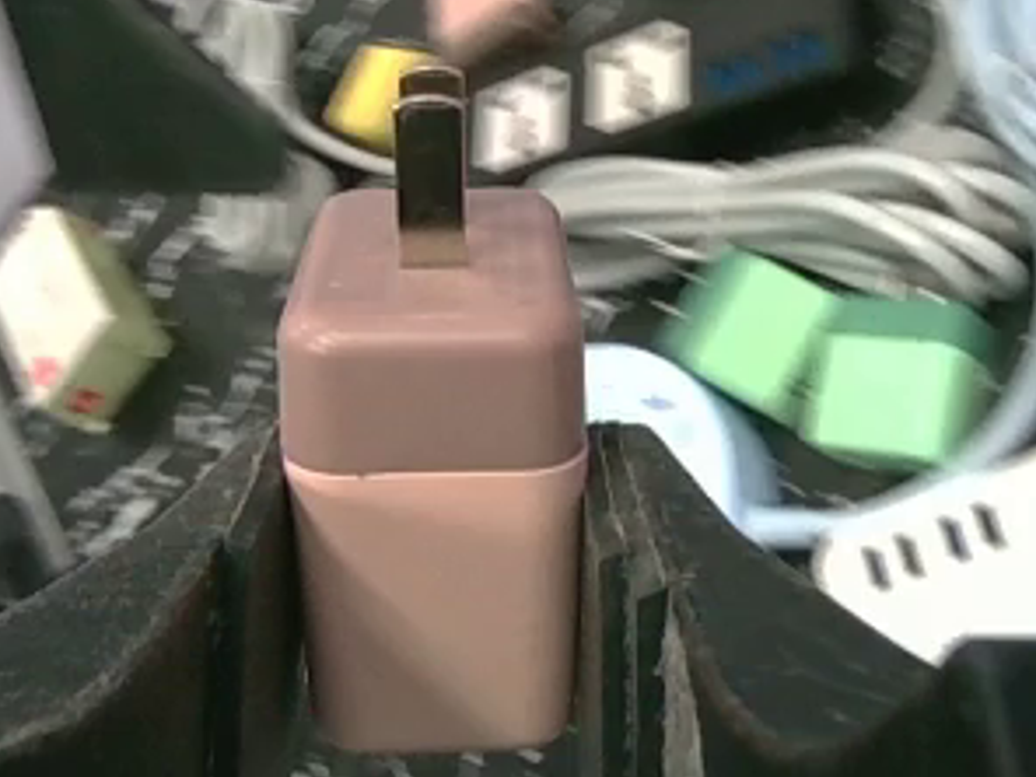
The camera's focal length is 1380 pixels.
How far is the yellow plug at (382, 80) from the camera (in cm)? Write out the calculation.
Physical size ≈ 4.4 cm
Edge pixels: (353, 140), (400, 46)
Size in pixels = sqrt((400 - 353)^2 + (140 - 46)^2) = 105 px
Distance from the camera = focal length * physical size / size in pixels = 1380 * 4.4 / 105 = 57.8 cm
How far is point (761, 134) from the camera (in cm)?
46.1
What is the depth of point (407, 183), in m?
0.129
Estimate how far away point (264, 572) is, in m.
0.116
